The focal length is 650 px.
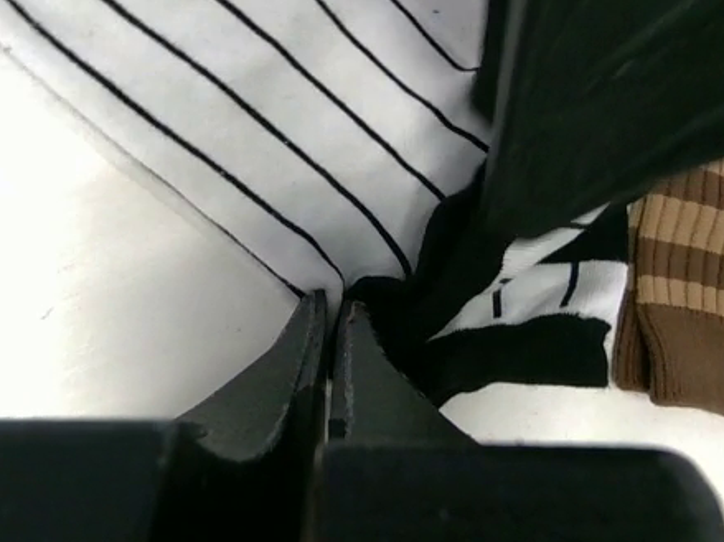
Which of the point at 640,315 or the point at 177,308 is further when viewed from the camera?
the point at 640,315

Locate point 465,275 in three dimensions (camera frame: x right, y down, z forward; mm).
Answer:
(25, 1, 156)

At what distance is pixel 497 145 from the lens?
11.8 cm

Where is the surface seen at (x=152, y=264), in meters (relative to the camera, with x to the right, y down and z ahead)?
(-0.047, -0.002, 0.145)

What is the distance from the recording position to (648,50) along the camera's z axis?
3.87 inches

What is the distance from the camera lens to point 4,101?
134 millimetres

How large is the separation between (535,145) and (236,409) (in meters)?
0.069

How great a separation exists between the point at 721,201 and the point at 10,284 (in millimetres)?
195

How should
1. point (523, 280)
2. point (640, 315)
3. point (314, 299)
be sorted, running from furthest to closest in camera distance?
point (640, 315) → point (523, 280) → point (314, 299)

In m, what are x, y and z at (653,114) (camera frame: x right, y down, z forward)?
(0.049, -0.026, 0.107)

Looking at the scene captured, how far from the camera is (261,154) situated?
0.498ft

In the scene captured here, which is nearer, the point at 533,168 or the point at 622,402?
the point at 533,168

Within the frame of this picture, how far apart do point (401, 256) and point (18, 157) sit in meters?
0.089

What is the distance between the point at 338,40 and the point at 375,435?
114 millimetres

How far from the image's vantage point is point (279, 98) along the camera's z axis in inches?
6.03

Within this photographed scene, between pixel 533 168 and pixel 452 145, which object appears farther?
pixel 452 145

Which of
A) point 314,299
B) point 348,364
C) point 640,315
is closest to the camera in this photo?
point 348,364

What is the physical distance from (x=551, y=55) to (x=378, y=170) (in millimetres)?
67

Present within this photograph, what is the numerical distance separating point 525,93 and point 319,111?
6.3cm

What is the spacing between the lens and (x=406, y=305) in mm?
155

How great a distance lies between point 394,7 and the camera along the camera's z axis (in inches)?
6.53

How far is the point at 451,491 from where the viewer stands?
32 millimetres

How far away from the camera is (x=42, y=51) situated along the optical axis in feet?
0.445
